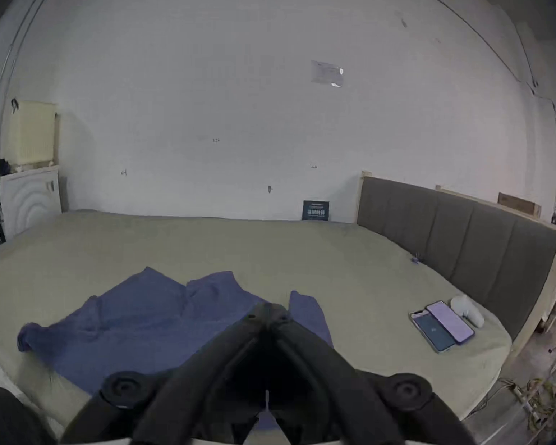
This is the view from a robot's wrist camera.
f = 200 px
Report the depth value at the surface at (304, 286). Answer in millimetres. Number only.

568

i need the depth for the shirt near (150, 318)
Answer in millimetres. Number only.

366

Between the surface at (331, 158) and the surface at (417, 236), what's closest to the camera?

surface at (417, 236)

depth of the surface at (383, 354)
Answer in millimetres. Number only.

329

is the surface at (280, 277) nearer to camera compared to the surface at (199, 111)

Yes.

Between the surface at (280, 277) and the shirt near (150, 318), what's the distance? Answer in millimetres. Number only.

381

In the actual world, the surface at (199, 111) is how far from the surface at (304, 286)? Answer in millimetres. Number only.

1108

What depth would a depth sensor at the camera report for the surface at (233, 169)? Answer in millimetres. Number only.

1167

